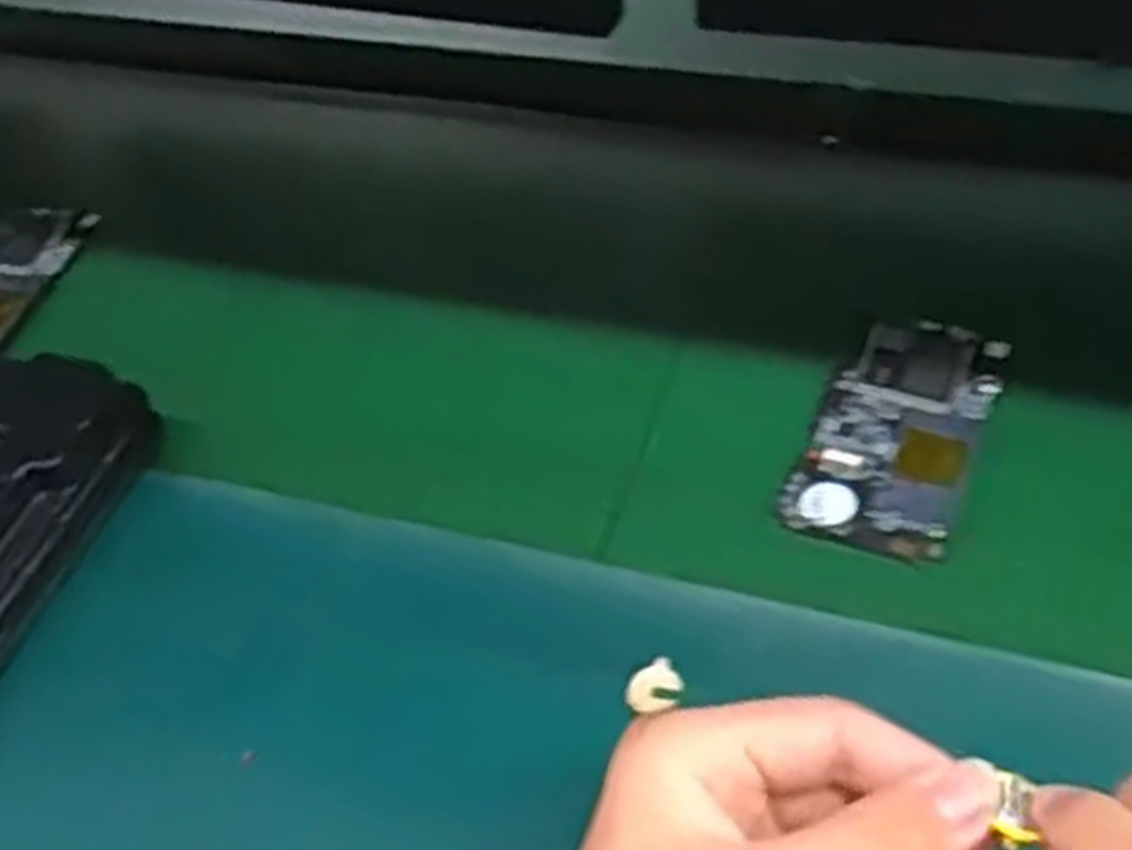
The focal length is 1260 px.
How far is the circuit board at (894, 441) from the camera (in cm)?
51.7
